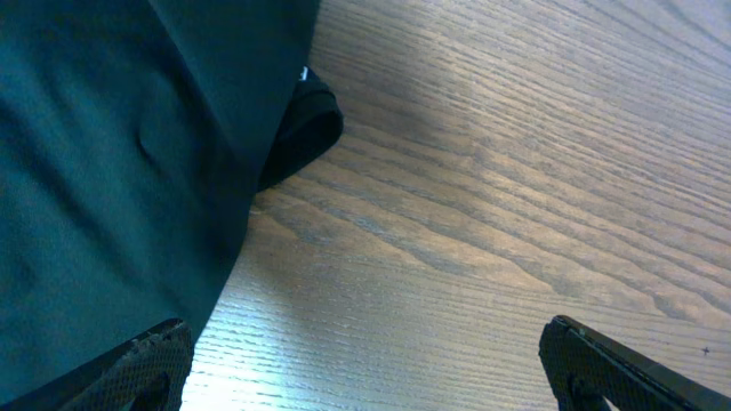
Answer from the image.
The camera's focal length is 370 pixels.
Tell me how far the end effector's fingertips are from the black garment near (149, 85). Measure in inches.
5.5 inches from the fingertips.
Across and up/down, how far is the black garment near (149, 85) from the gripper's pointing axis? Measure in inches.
Go 3.7 inches left and 2.0 inches up.
